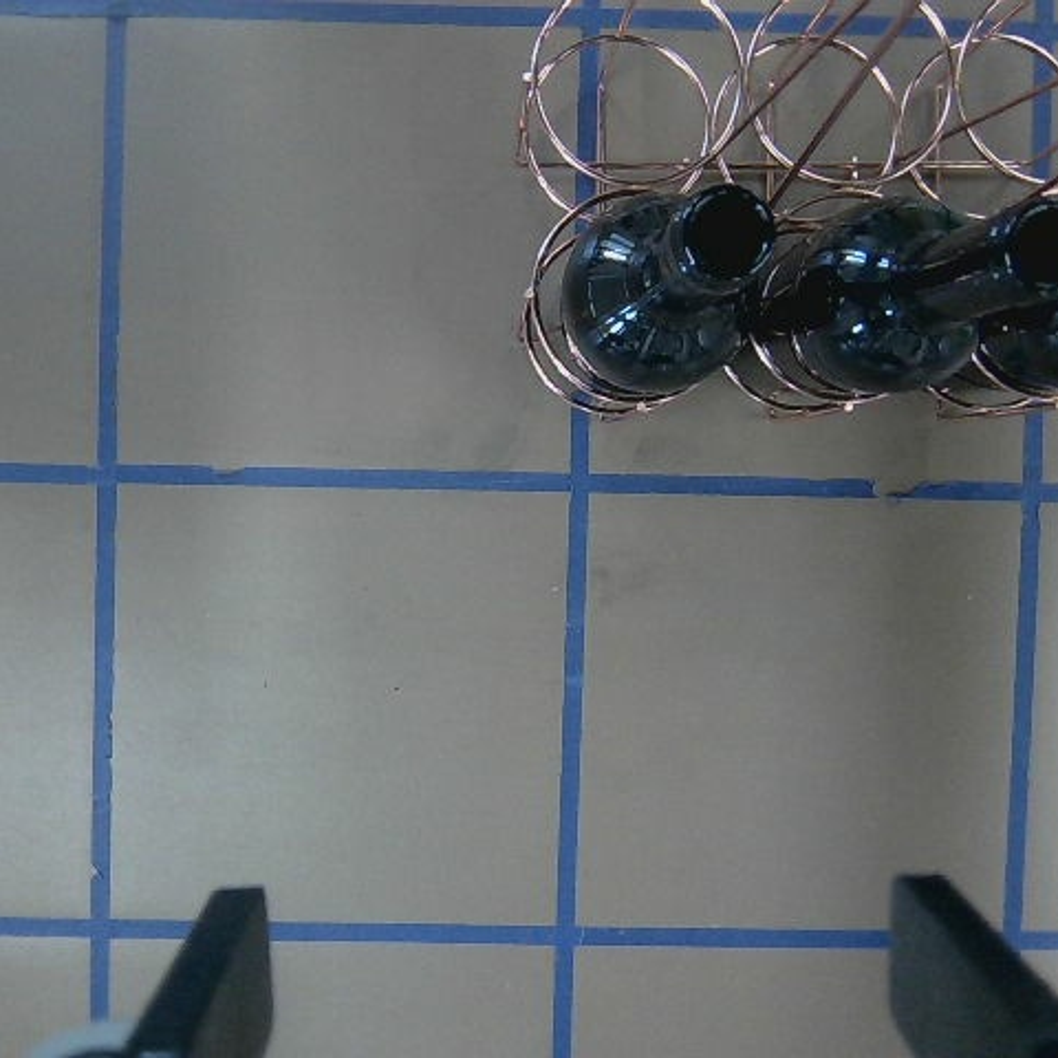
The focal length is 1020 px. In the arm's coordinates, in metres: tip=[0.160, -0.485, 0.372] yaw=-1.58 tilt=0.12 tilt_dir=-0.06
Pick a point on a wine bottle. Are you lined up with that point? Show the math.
Wine bottle: at (664, 265)
Going straight down, the gripper lands at: (519, 657)
Error right in the image ≈ 0.040 m
Error up in the image ≈ 0.139 m
Image right, in the arm's axes = (cos(yaw), sin(yaw)) = (cos(-1.58), sin(-1.58)) = (-0.009, -1.000)
Image up, in the arm's axes = (-sin(yaw), cos(yaw)) = (1.000, -0.009)
Move = error right * image right + error up * image up = 0.040 * (-0.009, -1.000) + 0.139 * (1.000, -0.009) = (0.139, -0.041) m
Goal = tip + move = (0.160, -0.485) + (0.139, -0.041) = (0.299, -0.526) m
Distance to move = sqrt(0.139^2 + (-0.041)^2) = 0.145 m
Lined up (within 0.02 m)? 0.145 >= 0.02, so no
